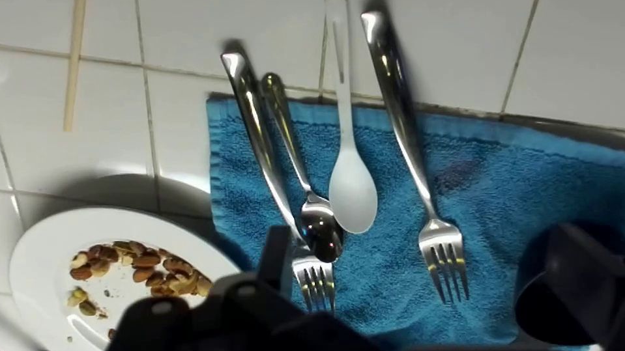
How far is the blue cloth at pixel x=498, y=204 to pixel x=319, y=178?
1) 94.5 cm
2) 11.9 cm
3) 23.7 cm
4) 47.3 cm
2
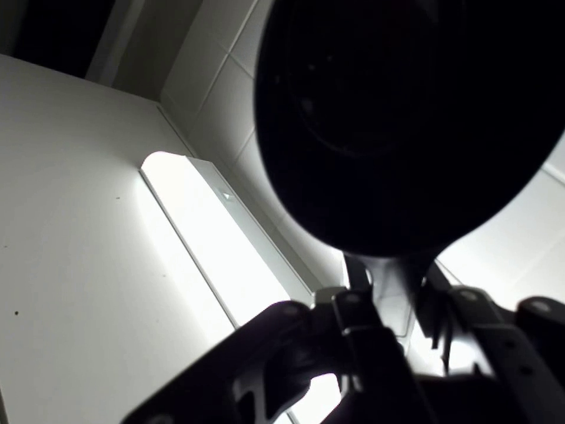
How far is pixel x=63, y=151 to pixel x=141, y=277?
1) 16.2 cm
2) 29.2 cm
1
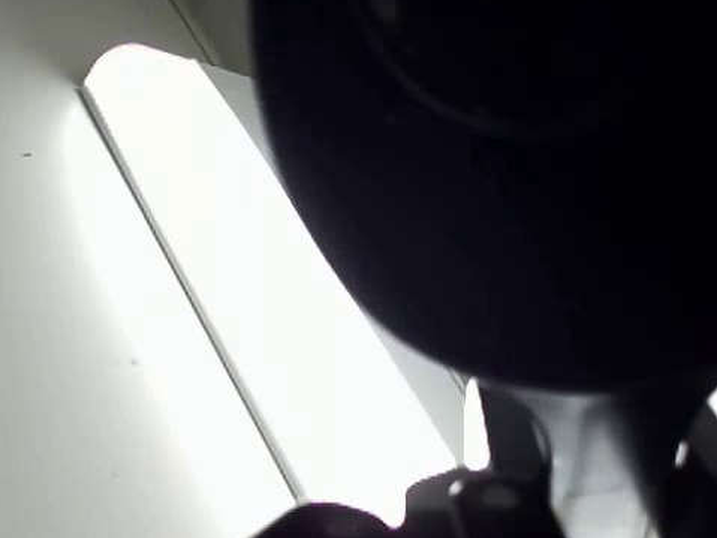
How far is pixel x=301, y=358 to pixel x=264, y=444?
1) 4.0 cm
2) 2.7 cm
1
